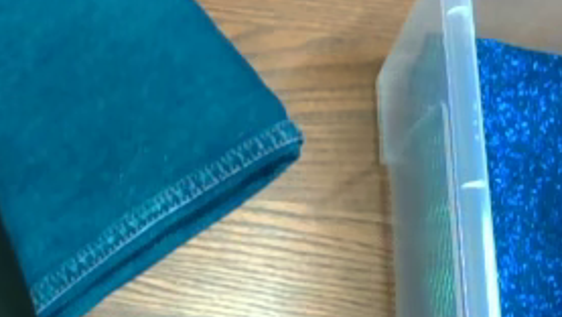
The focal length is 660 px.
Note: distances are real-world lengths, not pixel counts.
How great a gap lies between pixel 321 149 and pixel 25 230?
18.9 centimetres

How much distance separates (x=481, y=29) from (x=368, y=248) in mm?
146

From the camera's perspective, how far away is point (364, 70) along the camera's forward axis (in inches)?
17.59

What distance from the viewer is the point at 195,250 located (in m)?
0.376

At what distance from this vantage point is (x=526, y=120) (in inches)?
15.51

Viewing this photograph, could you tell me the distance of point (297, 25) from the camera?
0.449 meters

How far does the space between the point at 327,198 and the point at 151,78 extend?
0.131 meters

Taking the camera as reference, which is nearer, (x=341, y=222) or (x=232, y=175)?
(x=232, y=175)

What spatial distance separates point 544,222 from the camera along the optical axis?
37.6 cm

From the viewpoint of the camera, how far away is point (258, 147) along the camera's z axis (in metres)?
0.346

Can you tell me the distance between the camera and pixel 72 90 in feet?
1.105

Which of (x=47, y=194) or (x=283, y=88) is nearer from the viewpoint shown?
(x=47, y=194)

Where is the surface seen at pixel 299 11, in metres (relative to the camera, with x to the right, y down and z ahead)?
(0.010, -0.096, 0.453)

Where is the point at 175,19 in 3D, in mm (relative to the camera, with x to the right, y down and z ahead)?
(-59, -75, 365)

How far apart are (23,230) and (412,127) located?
8.45 inches

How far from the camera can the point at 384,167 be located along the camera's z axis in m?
0.422

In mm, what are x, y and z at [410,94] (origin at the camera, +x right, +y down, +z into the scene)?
(70, -34, 384)

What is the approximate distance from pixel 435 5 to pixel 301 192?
0.132m

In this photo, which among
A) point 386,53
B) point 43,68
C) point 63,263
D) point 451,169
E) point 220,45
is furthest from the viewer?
point 386,53

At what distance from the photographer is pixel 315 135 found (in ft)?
1.383

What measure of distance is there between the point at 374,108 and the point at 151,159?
16.6cm

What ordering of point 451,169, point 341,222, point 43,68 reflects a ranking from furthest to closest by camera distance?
1. point 341,222
2. point 43,68
3. point 451,169

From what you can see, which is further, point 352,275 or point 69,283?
point 352,275
